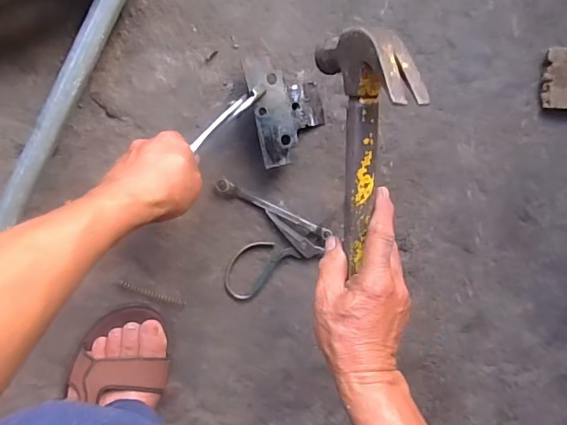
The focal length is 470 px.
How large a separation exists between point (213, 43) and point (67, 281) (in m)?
0.330

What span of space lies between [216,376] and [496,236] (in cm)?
36.4

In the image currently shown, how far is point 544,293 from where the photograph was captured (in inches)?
22.46

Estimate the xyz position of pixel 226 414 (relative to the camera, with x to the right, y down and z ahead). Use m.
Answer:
(-0.066, 0.234, 0.547)

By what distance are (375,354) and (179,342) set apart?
0.263 metres

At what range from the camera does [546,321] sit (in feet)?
1.895

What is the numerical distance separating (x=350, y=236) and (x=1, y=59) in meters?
0.410

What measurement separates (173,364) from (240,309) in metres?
0.097

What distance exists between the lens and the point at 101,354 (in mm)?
503

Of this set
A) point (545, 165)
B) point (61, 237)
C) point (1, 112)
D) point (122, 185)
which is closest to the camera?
point (61, 237)

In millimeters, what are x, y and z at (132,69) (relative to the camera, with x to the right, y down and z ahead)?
(-163, -154, 508)

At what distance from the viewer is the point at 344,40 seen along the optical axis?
36.0cm

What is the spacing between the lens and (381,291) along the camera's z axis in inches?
13.91

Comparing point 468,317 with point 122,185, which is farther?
point 468,317

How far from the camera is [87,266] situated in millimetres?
299

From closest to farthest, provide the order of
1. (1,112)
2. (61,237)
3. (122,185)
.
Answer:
(61,237)
(122,185)
(1,112)

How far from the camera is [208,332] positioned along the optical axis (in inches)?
21.21

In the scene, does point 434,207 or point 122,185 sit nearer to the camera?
point 122,185

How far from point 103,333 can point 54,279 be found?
10.13 inches

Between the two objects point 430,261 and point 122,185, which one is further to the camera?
point 430,261

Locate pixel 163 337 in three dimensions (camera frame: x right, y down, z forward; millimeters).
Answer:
(-131, 136, 514)

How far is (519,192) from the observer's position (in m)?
0.555

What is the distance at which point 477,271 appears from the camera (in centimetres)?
55.8
